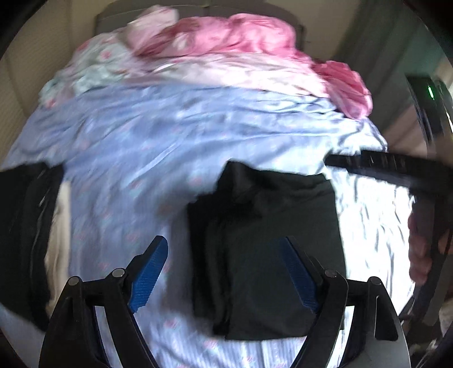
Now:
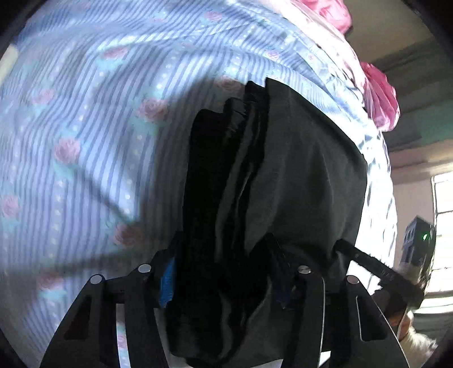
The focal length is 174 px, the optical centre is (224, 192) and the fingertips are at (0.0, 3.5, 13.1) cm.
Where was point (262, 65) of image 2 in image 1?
[215, 154]
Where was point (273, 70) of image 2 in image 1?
[223, 153]
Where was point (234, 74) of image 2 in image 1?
[199, 173]
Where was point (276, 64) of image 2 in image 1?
[225, 146]
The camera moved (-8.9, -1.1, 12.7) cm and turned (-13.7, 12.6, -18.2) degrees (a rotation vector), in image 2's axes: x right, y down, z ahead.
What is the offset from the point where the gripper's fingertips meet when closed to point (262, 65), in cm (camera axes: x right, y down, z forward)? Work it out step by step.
Match in image 1: (215, 154)
Lens distortion: too large to triangulate
Depth by eye ≈ 15.0 cm
Right of the camera ≈ 4.2 cm
Down from the camera ≈ -13.9 cm
From the fingertips = (right, down, depth) - fingertips = (4.2, -13.9, 15.0) - (0.0, 3.5, 13.1) = (4.2, -17.4, 1.9) cm
If I closed now, would that point be between the fingertips? no
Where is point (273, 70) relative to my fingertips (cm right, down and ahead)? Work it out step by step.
Match in image 1: (223, 153)
Lens distortion: too large to triangulate
Depth by eye ≈ 15.7 cm
Right of the camera ≈ 5.6 cm
Down from the camera ≈ -13.9 cm
From the fingertips = (right, down, depth) - fingertips = (5.6, -13.9, 15.7) - (0.0, 3.5, 13.1) = (5.6, -17.4, 2.6) cm
If I closed now, would that point be between the fingertips? no
